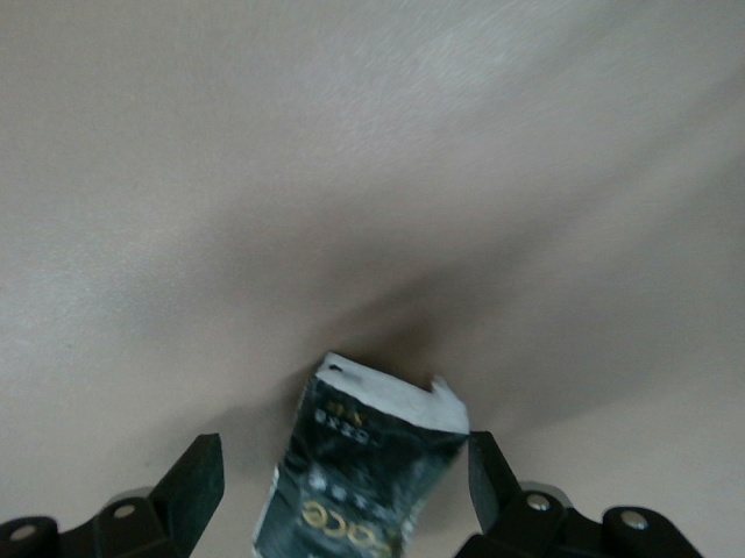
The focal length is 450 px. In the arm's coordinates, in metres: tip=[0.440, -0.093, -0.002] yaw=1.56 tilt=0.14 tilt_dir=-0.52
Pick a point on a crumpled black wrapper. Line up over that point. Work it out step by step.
Crumpled black wrapper: at (367, 466)
Where the gripper would land: (345, 444)
Offset right in the image ≈ 0.009 m
Offset up in the image ≈ 0.004 m
Image right, in the arm's axes = (cos(yaw), sin(yaw)) = (cos(1.56), sin(1.56)) = (0.011, 1.000)
Image up, in the arm's axes = (-sin(yaw), cos(yaw)) = (-1.000, 0.011)
Move = offset right * image right + offset up * image up = 0.009 * (0.011, 1.000) + 0.004 * (-1.000, 0.011) = (-0.004, 0.009) m
Target = tip + move = (0.440, -0.093) + (-0.004, 0.009) = (0.436, -0.084) m
Distance to move = sqrt((-0.004)^2 + 0.009^2) = 0.010 m
Lined up to begin with (within 0.02 m)? 0.010 < 0.02, so yes
